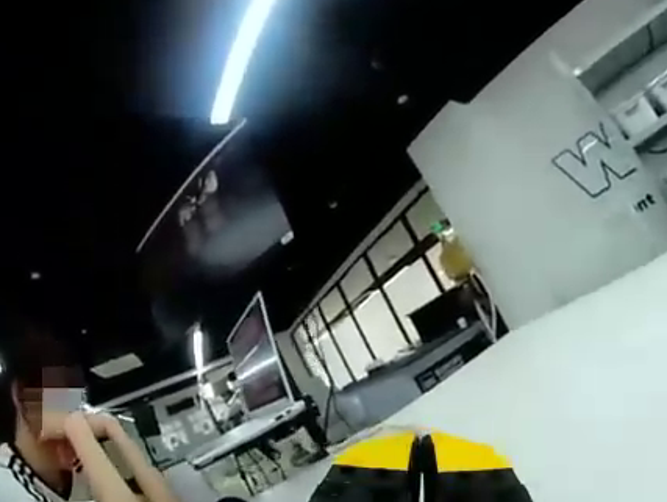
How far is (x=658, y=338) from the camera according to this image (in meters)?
0.24

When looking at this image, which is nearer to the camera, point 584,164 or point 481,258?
point 584,164

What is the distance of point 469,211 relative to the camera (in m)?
2.79

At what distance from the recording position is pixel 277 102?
2390 millimetres

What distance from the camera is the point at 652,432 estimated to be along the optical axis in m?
0.12

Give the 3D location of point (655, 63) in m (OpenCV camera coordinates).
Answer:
(2.201, -1.546, 1.247)

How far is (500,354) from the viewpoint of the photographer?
30.66 inches

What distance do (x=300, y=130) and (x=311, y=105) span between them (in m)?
0.28

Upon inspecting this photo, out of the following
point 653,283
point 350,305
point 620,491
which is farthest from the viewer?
point 350,305

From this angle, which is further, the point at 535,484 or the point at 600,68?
the point at 600,68

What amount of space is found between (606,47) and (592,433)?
2268 mm

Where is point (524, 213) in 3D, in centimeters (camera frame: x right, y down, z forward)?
(155.9, -34.5, 240.7)

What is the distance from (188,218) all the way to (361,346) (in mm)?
4833

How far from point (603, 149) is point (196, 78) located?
2972 millimetres

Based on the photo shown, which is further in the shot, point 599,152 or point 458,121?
point 458,121

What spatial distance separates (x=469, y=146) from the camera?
2721 millimetres

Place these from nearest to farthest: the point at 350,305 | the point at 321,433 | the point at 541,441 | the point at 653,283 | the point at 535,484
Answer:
1. the point at 535,484
2. the point at 541,441
3. the point at 653,283
4. the point at 321,433
5. the point at 350,305

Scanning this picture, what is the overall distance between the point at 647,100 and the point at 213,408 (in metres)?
7.17

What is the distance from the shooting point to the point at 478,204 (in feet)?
8.90

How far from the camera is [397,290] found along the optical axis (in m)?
4.56

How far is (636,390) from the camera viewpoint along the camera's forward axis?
18.8 cm

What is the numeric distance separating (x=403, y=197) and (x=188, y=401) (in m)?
5.60

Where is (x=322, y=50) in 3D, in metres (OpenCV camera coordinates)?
(-0.162, -1.442, 2.087)
